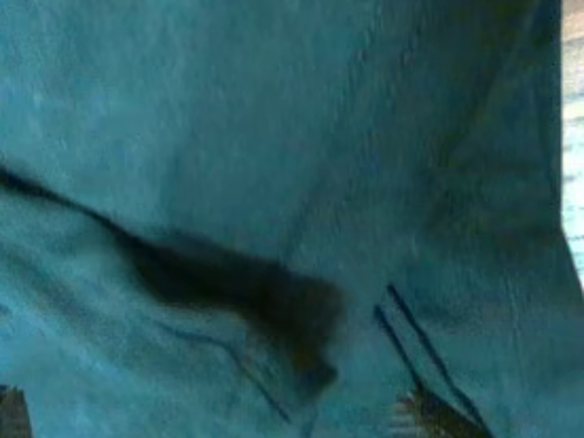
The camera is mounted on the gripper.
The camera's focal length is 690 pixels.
depth of the spot at (193, 360)
A rough figure will do.

16cm

I want to know how far the spot at (409, 411) is from the camera. A rough figure will do.

9cm

Estimate, in the real 3D scene, the distance from the spot at (318, 204) to the spot at (555, 128). A rough figure will do.

5cm

Estimate the distance that separates the spot at (369, 219) and the spot at (193, 360). A rough figure will do.

6cm

How far away does the spot at (555, 128) sit from the point where this was shot? A rough figure will do.

13cm

How far does the spot at (369, 219) lie from the point of view of this shot? A rough figure will do.

14cm

Depth estimate for the spot at (500, 3), please. A rough figure will do.

12cm

Find the depth of the spot at (318, 204). A rough figure will do.

14cm

